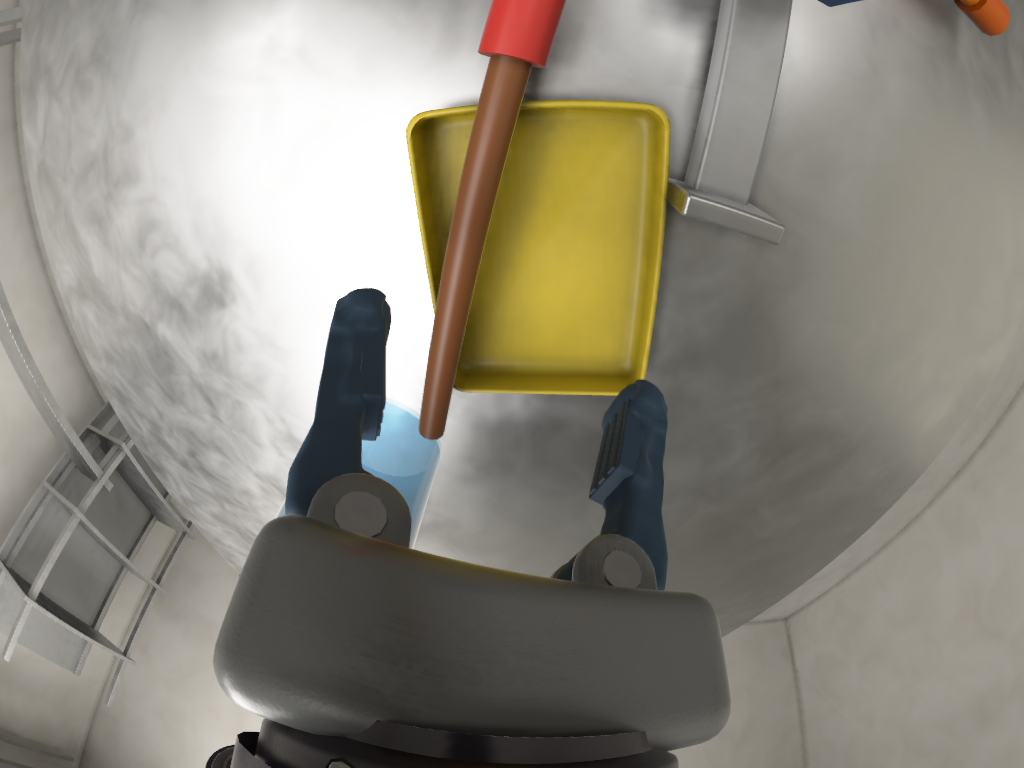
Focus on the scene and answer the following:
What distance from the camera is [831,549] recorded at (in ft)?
1.17

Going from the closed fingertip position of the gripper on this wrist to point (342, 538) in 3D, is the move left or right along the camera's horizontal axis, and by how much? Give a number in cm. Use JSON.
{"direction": "left", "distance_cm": 1.9}

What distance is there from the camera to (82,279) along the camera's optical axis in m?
0.23

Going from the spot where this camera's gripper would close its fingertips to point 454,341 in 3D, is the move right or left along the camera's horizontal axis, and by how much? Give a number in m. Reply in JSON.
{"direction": "left", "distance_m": 0.026}

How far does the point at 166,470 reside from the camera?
42.2cm

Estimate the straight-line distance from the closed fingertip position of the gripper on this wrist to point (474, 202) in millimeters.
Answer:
69

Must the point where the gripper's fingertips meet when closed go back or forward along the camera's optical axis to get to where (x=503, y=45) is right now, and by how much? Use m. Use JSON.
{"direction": "back", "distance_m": 0.021}

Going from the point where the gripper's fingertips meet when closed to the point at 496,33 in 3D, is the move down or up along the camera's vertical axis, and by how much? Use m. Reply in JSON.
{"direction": "up", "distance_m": 0.113}

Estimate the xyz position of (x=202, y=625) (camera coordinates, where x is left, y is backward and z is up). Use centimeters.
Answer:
(257.6, -218.2, -201.0)

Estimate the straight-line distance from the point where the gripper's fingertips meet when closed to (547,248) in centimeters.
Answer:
9.1

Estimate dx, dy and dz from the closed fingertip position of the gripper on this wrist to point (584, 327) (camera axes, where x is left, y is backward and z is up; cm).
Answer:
(-4.1, -9.1, 2.4)

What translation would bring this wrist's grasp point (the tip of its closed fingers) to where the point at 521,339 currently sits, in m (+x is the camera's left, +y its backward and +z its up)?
(-0.007, -0.101, 0.018)

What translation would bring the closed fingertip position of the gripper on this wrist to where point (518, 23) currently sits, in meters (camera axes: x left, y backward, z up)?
(-0.004, 0.027, 0.114)

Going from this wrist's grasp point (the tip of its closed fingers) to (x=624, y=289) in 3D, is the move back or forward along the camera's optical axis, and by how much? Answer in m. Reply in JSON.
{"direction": "forward", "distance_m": 0.074}

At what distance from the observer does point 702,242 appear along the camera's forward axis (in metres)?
0.18

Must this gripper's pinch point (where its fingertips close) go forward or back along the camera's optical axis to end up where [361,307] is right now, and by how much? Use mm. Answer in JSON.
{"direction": "back", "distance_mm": 25}

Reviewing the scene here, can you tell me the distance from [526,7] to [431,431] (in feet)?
0.70

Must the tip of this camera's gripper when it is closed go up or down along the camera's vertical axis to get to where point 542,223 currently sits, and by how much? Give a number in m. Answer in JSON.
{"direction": "up", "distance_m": 0.070}
